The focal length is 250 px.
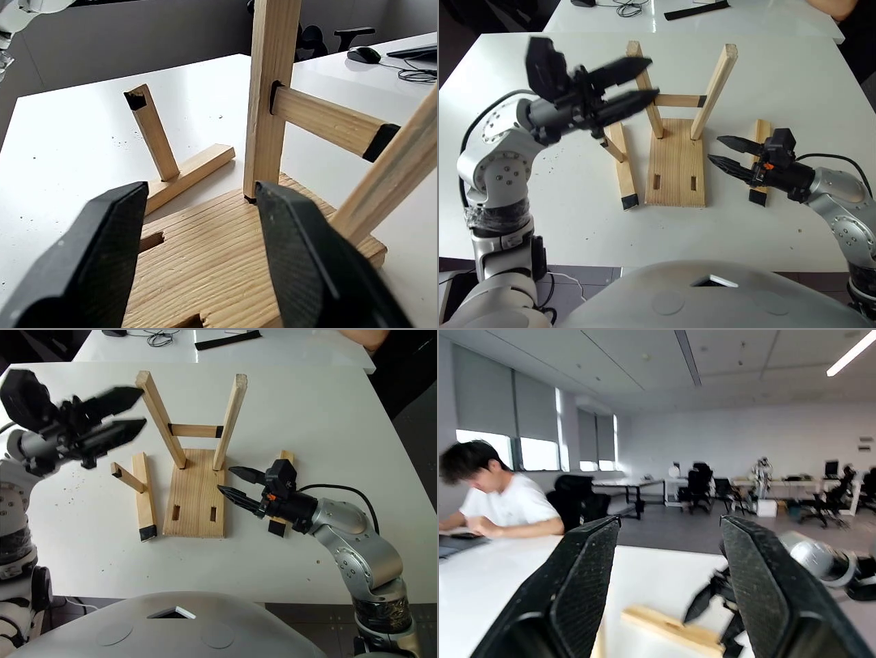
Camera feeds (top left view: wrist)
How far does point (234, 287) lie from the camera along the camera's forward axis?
0.597 ft

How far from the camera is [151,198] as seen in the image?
0.289 m

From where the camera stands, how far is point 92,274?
5.7cm

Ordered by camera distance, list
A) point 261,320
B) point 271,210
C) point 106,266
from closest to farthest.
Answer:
point 106,266 → point 271,210 → point 261,320

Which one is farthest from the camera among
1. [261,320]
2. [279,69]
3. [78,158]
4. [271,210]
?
[78,158]

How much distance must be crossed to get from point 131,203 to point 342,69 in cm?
78.3

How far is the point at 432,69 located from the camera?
0.665m

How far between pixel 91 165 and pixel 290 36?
32.9 cm

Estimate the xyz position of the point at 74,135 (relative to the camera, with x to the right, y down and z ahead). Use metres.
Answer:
(-0.280, -0.055, 0.473)

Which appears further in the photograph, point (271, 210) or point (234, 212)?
point (234, 212)

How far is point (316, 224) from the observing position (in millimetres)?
67

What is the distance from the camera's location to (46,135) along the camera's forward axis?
1.580 feet

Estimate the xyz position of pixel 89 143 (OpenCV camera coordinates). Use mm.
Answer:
(-235, -38, 444)

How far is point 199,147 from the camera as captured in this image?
1.343 feet

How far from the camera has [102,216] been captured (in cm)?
6.8

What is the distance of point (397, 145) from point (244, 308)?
5.46 inches

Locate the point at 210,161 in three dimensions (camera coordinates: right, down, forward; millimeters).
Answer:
(-12, -4, 341)

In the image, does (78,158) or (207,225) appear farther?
(78,158)

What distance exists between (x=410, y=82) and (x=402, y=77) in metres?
0.037

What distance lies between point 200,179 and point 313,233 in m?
0.275

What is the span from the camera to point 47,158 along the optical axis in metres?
0.409

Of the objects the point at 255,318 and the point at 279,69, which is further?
the point at 279,69

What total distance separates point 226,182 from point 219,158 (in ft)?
0.132
